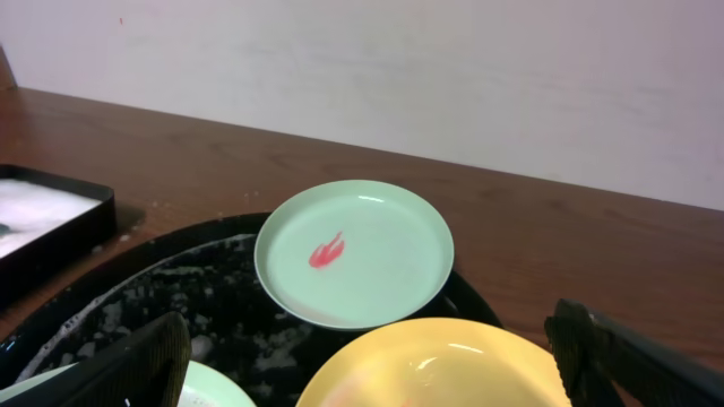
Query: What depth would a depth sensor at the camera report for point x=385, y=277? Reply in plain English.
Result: The camera depth at point x=385, y=277 is 33.5 centimeters.
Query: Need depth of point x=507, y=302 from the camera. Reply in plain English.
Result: The range from the camera to point x=507, y=302 is 34.3 centimeters.
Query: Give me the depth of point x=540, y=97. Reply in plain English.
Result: The distance from the camera to point x=540, y=97 comes out to 53.4 centimeters.
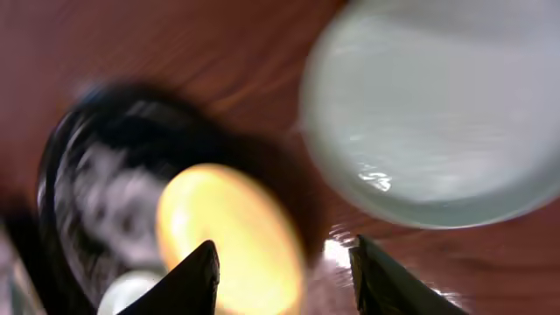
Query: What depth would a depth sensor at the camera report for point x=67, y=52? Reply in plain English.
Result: The camera depth at point x=67, y=52 is 34.8 centimeters.
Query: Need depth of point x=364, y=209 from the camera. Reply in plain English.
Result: The range from the camera to point x=364, y=209 is 25.2 centimeters.
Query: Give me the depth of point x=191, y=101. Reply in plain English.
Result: The distance from the camera to point x=191, y=101 comes out to 29.6 centimeters.
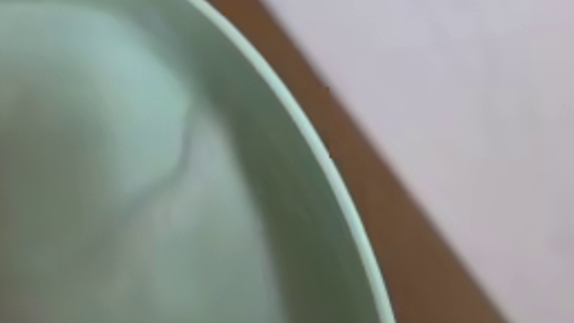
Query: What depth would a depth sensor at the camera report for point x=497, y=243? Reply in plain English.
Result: The camera depth at point x=497, y=243 is 76.7 centimeters.
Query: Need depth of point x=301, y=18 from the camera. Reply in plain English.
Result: The range from the camera to point x=301, y=18 is 62.2 centimeters.
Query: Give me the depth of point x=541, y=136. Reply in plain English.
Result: The distance from the camera to point x=541, y=136 comes out to 64.6 centimeters.
